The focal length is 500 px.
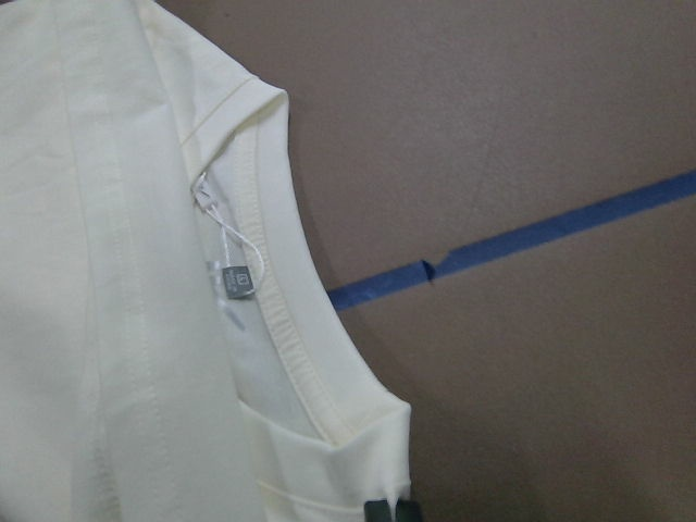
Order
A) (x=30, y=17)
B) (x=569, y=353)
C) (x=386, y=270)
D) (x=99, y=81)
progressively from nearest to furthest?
1. (x=569, y=353)
2. (x=386, y=270)
3. (x=99, y=81)
4. (x=30, y=17)

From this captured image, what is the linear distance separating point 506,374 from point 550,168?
0.305ft

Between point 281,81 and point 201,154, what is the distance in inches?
2.41

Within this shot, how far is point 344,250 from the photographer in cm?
22.1

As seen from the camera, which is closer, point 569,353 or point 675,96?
point 569,353

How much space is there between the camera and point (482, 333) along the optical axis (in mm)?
199

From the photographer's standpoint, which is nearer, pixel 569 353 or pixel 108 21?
pixel 569 353

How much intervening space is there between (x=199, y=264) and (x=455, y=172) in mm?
119

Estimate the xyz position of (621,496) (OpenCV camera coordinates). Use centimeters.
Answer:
(9.3, 8.1, 17.1)

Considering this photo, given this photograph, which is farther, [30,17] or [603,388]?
[30,17]

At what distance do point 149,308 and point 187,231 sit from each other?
0.04 metres

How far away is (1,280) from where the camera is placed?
233mm

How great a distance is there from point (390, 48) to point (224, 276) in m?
0.14

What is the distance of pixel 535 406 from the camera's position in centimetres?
18.6

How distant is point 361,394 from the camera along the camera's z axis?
18.7 centimetres

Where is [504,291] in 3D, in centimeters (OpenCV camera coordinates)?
(6.3, 1.3, 20.4)

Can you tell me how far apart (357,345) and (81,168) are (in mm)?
149

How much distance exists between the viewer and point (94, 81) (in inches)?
9.81

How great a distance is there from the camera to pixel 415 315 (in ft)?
0.68

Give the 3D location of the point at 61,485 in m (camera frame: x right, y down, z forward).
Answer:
(-0.113, 0.089, 0.196)

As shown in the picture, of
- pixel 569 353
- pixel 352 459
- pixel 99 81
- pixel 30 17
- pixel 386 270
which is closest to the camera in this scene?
pixel 352 459

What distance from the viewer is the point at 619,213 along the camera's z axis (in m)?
0.21

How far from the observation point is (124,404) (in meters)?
0.18
